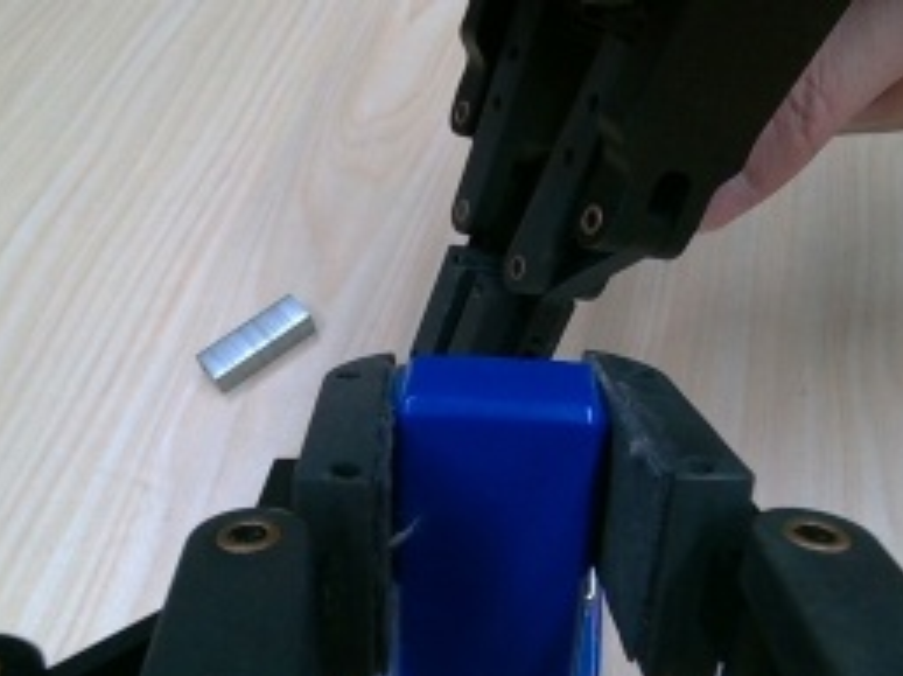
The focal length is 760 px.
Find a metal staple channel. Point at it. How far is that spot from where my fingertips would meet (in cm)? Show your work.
Where the fingertips would meet: at (505, 434), depth ≈ 11.2 cm
Metal staple channel: at (243, 352), depth ≈ 23.2 cm
Ahead = object depth − fingertip depth = 23.2 − 11.2 = 12.0 cm
Right of the fingertips ≈ -6.9 cm
Down from the fingertips ≈ -2.3 cm
Straight-line distance = √(ahead² + right² + down²) = √(12.0² + (-6.9)² + (-2.3)²) = 14.0 cm
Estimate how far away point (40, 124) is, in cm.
30.8
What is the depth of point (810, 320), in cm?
23.4
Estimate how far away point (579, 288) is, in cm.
15.2
